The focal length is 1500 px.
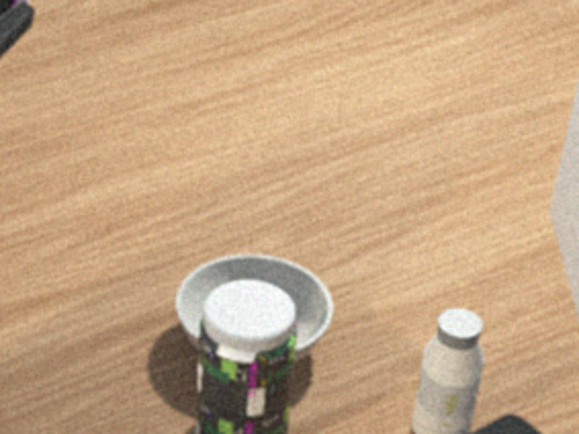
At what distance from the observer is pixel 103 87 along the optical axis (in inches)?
59.19

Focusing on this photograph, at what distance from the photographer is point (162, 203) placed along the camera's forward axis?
1.35 metres

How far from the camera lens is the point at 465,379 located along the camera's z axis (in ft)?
3.60

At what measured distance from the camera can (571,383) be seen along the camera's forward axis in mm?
1202
